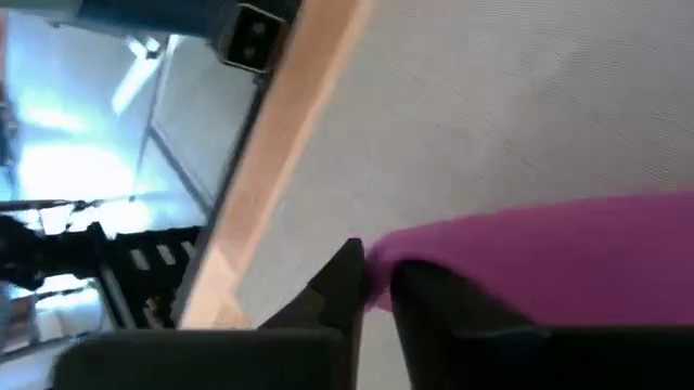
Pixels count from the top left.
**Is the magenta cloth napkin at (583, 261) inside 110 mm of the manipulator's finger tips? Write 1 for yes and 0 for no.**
1

